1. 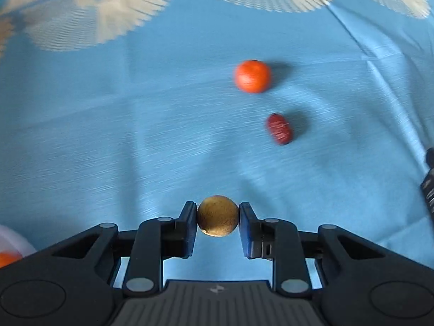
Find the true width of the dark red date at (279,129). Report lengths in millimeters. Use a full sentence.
From the image, the width of the dark red date at (279,129) is estimated at 20 mm.
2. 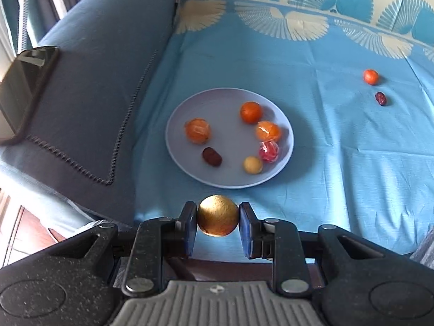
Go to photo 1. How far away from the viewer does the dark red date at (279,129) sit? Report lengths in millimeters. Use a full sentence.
The dark red date at (279,129) lies at roughly 239 mm from the camera.
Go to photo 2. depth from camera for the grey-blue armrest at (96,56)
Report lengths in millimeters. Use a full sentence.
Relative to the camera, the grey-blue armrest at (96,56) sits at a depth of 331 mm.
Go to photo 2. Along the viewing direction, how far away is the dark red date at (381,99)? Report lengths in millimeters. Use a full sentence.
The depth of the dark red date at (381,99) is 470 mm.
